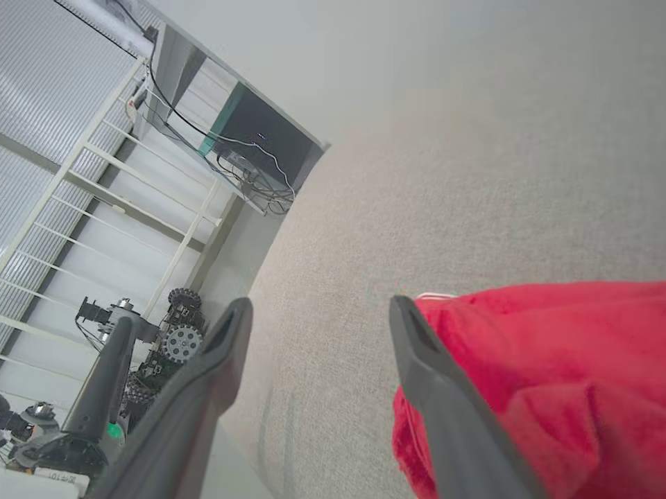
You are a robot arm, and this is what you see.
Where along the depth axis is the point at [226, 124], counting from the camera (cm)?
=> 148.9 centimeters
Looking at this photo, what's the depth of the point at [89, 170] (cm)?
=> 192.1 centimeters
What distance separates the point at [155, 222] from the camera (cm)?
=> 212.3 centimeters
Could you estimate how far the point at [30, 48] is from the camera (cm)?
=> 170.9 centimeters
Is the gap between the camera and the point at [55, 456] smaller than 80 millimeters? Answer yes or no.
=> No
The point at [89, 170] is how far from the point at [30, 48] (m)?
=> 0.651 meters
